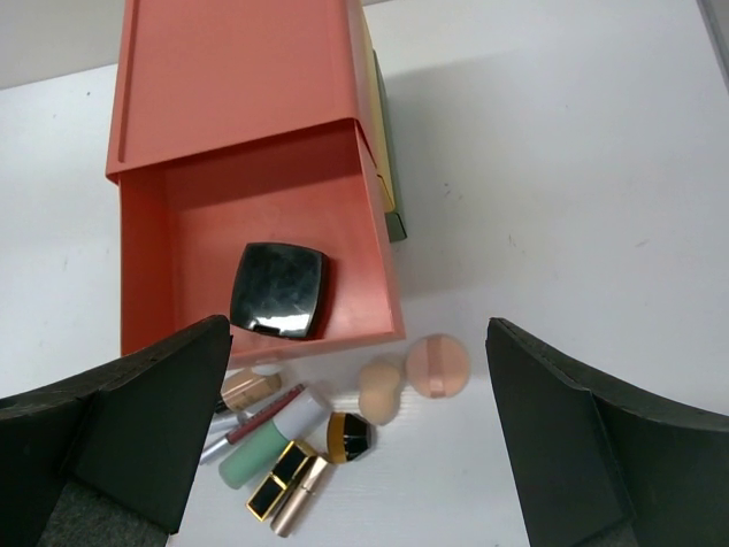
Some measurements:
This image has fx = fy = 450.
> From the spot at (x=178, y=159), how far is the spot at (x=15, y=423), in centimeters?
29.9cm
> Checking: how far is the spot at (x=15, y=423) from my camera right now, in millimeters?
64mm
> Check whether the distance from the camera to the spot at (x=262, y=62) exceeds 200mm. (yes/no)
yes
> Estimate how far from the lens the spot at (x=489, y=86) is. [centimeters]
51.8cm
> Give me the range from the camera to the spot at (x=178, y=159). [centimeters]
33.0cm
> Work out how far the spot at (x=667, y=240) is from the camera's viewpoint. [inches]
16.6in
